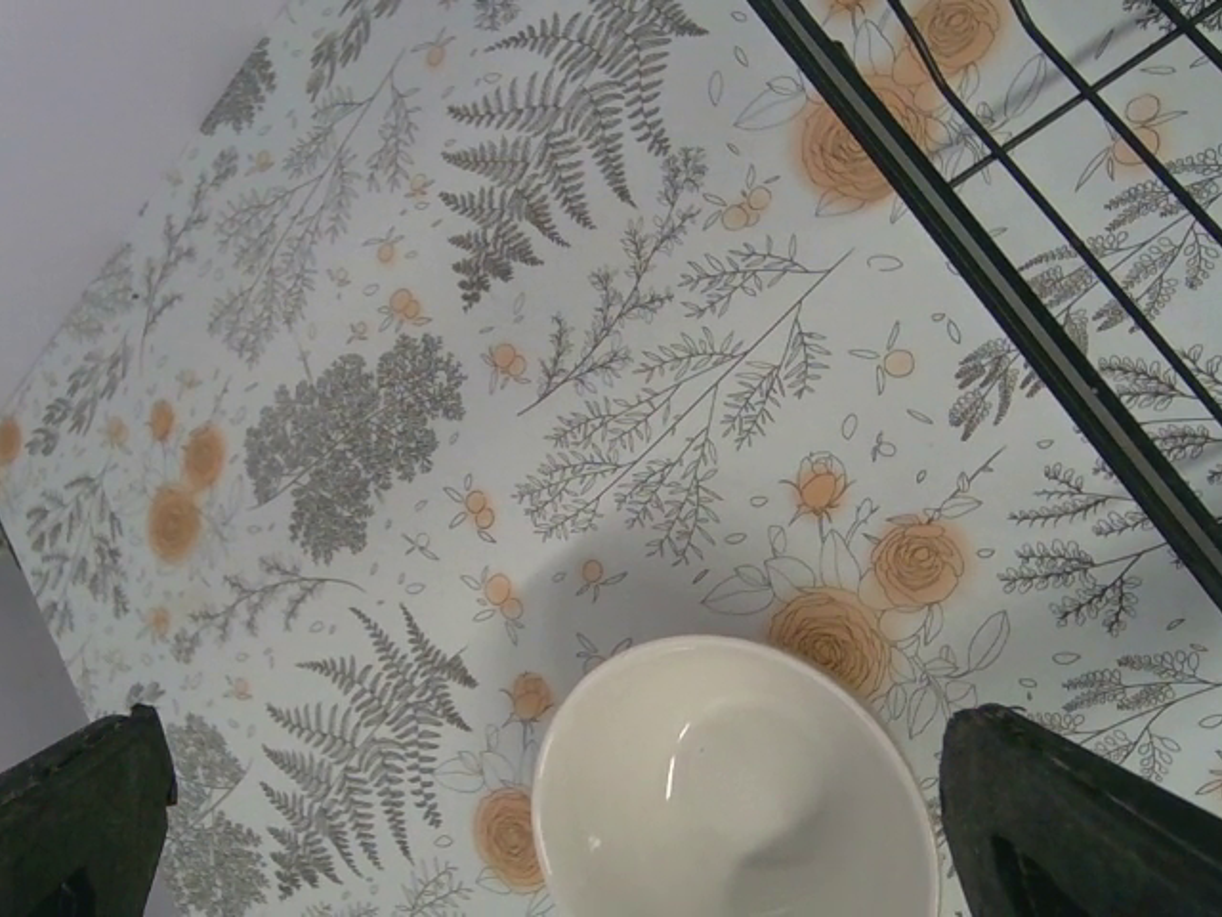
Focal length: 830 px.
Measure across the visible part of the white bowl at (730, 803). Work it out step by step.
Real size ≈ 10.8 cm
Edge pixels: (535, 776), (911, 776)
Size in the image = 911 - 535 = 376 px
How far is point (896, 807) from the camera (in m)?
0.22
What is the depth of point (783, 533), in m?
0.28
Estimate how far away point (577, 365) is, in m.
0.33
